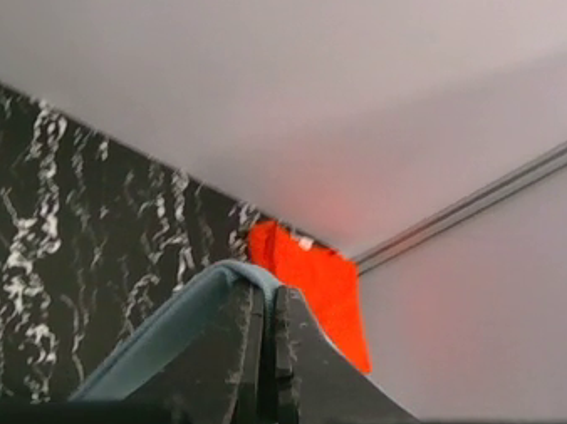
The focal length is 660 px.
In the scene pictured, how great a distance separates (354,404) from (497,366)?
100.2 centimetres

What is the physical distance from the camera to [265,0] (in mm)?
749

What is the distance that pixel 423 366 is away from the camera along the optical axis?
108.9 cm

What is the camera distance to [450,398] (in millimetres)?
1036

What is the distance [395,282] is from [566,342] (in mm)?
328

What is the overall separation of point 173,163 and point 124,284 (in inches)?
9.36

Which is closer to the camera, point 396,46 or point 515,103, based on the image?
point 396,46

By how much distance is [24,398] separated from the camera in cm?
63.6

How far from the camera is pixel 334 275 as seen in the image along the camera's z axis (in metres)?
1.13

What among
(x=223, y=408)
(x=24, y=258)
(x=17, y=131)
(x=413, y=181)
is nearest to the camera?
(x=223, y=408)

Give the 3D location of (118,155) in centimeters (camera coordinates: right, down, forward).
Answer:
(-22.9, -7.9, 90.4)

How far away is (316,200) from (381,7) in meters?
0.39

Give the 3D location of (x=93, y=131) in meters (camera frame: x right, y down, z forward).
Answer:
(-0.259, -0.110, 0.888)

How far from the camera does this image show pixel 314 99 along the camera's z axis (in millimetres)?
894

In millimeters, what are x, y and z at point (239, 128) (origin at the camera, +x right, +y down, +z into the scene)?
(-63, -118, 925)

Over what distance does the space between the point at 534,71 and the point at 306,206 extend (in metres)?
0.42

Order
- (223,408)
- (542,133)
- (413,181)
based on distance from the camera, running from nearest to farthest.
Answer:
1. (223,408)
2. (542,133)
3. (413,181)

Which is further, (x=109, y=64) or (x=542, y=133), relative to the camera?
(x=542, y=133)

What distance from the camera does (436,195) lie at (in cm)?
112.0

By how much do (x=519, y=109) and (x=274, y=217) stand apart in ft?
1.40

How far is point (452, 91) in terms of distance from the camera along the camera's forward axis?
907mm

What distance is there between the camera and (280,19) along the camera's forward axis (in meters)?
0.77

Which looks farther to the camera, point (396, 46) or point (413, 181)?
point (413, 181)
